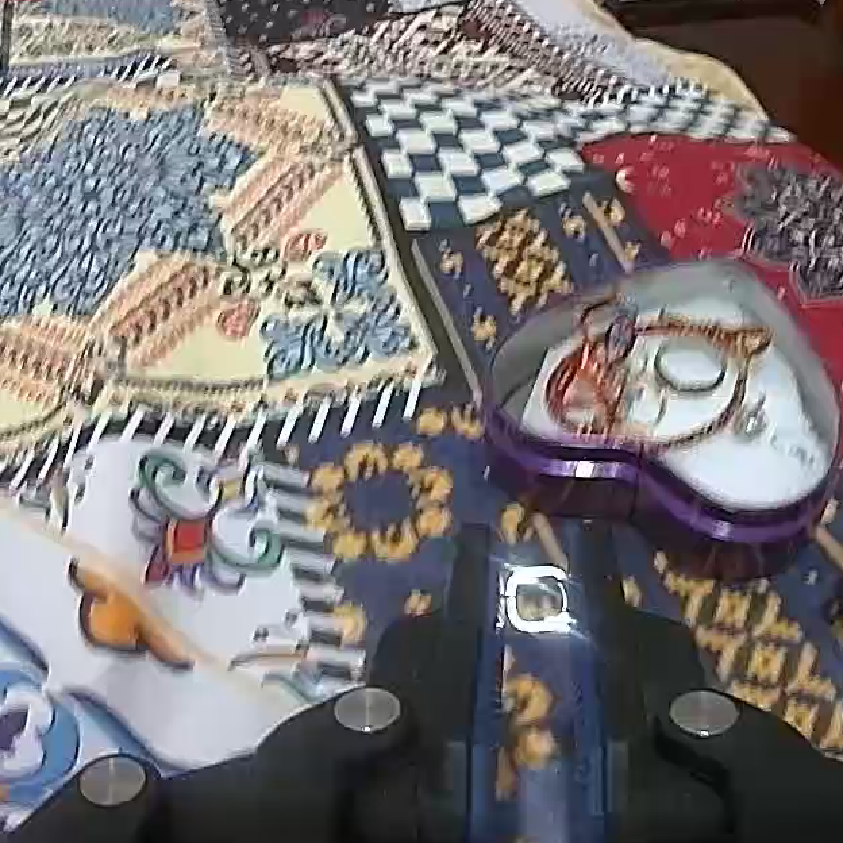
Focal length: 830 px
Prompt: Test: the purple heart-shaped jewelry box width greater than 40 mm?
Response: Yep

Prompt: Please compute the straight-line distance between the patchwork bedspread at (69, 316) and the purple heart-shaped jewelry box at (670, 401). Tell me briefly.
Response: Best guess: 203 mm.

